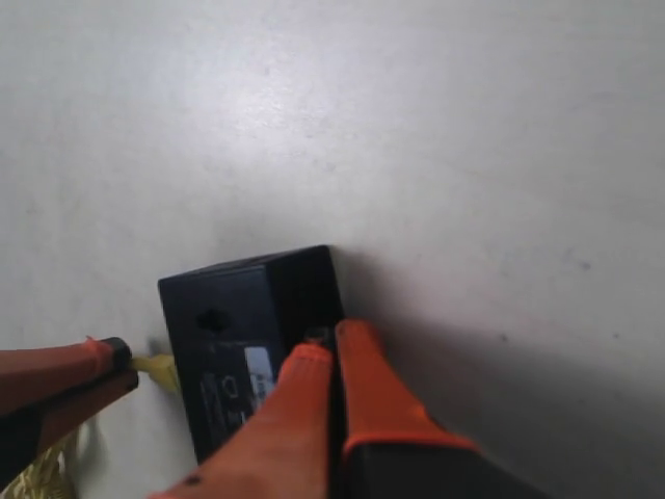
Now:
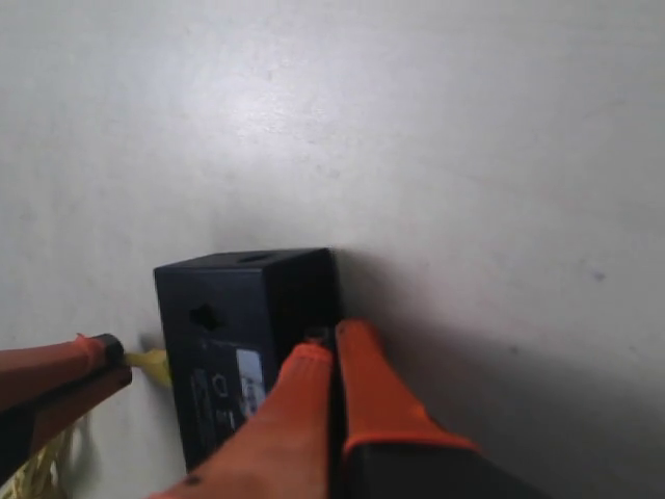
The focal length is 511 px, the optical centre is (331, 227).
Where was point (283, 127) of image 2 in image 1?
[280, 122]
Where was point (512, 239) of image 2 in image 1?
[505, 233]
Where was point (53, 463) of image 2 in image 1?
[61, 453]
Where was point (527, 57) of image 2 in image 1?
[519, 52]
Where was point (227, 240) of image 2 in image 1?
[227, 234]
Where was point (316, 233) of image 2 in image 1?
[314, 227]
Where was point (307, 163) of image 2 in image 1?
[304, 158]
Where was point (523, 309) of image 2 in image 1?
[516, 302]
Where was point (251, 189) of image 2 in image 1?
[251, 184]
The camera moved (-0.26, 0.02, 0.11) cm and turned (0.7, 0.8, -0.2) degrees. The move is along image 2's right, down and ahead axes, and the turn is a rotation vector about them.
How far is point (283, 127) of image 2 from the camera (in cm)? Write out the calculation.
In image 1: (280, 122)
Lens distortion: small
Without the rotation = (280, 122) rotated by (-0.7, -0.8, 0.2) degrees = (273, 128)
Shift in x = 273 − 283 = -10 px
Pixels from centre = 273 − 331 = -58 px
Depth = (focal length × move right − pixels from centre × move ahead) / shift = (511 × (-0.26) − (-58) × 0.11) / (-10) = (-132.86 − (-6.38)) / (-10) = -126.48 / (-10) = 12.6 cm
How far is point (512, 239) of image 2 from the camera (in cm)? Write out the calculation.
In image 1: (505, 233)
Lens distortion: small
Without the rotation = (505, 233) rotated by (-0.7, -0.8, 0.2) degrees = (497, 240)
Shift in x = 497 − 512 = -15 px
Pixels from centre = 497 − 331 = 166 px
Depth = (focal length × move right − pixels from centre × move ahead) / shift = (511 × (-0.26) − 166 × 0.11) / (-15) = (-132.86 − 18.26) / (-15) = -151.12 / (-15) = 10.1 cm
